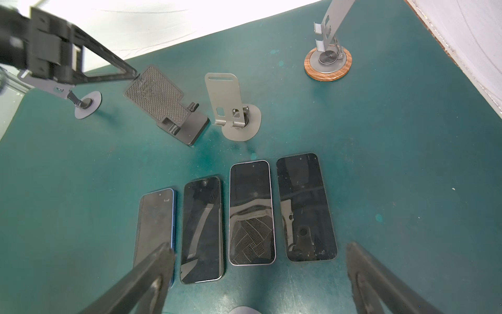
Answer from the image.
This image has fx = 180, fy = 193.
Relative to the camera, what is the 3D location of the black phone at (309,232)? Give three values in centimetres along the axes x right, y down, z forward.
7.4, 10.8, 25.3
